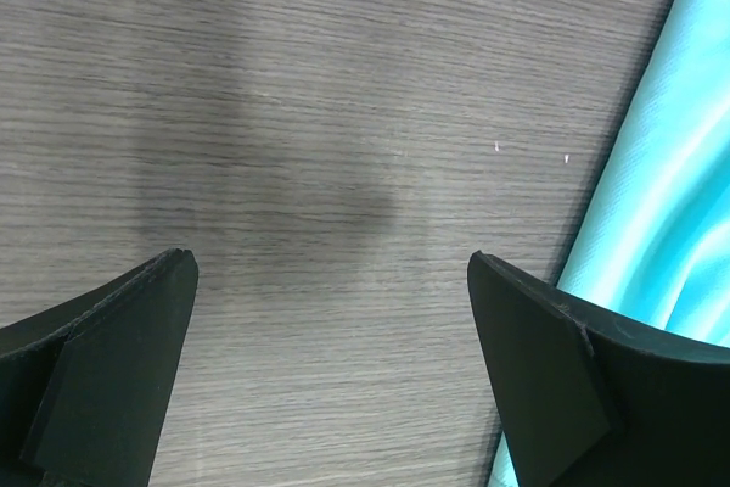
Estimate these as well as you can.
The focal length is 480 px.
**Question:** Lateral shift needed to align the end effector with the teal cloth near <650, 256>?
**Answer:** Right by 14 centimeters.

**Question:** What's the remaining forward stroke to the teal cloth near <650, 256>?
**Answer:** About 3 centimeters.

